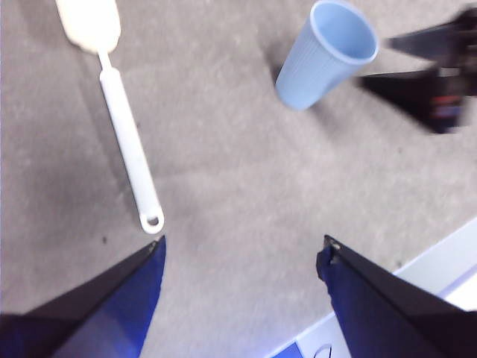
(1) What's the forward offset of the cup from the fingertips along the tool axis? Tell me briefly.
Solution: 0.234 m in the pointing direction.
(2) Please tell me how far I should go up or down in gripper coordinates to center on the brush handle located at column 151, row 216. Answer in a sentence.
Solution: Move the gripper 0.067 m down.
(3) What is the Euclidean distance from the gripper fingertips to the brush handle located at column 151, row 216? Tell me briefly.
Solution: My estimate: 0.191 m.
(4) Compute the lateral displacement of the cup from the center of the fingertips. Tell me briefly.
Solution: For the cup: 0.074 m right.
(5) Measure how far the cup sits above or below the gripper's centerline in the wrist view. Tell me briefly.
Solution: Around 0.068 m up, I think.
